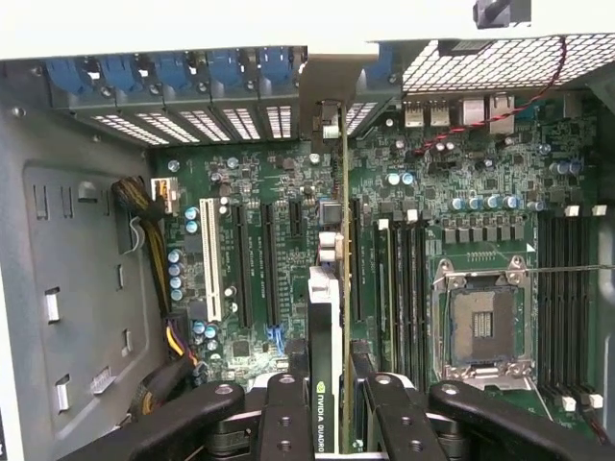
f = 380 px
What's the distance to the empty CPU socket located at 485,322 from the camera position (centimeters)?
Looks like 28.6 cm.
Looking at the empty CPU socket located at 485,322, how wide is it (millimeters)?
My estimate is 49 mm.
